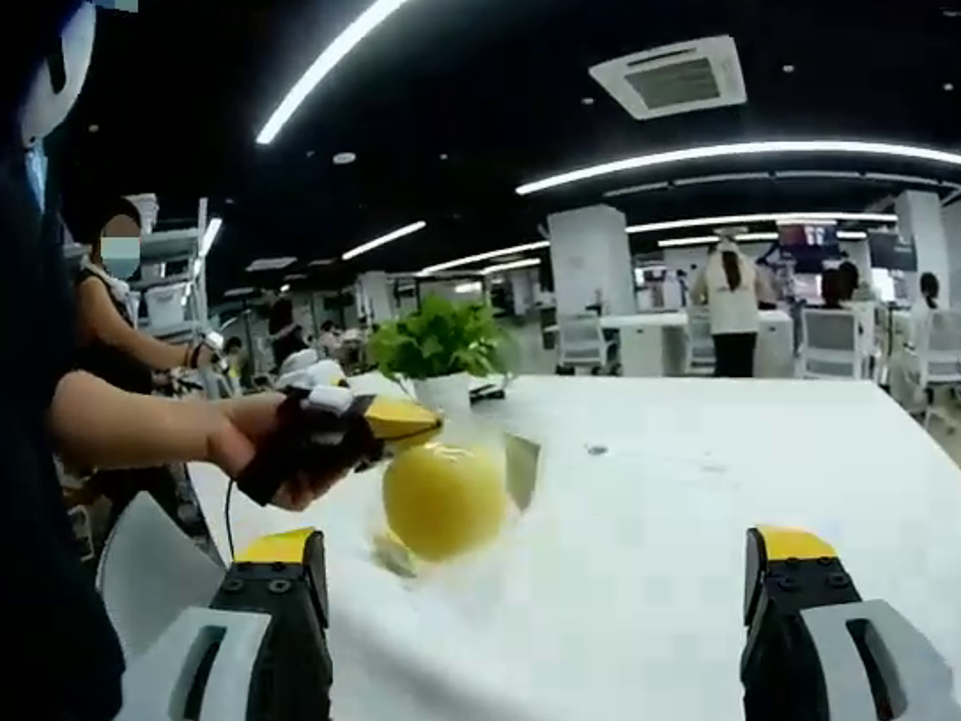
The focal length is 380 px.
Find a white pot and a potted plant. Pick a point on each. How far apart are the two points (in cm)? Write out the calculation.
White pot: pixel (438, 394), depth ~ 88.9 cm
Potted plant: pixel (446, 342), depth ~ 87.6 cm
Difference across the image ~ 12.6 cm
Depth difference = 88.9 - 87.6 = 1.3 cm
Straight-line distance = sqrt(difference across the image**2 + depth difference**2) = sqrt(12.6**2 + 1.3**2) = 12.7 cm
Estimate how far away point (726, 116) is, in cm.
255.6
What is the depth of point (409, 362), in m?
0.89
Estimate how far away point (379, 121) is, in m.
2.44
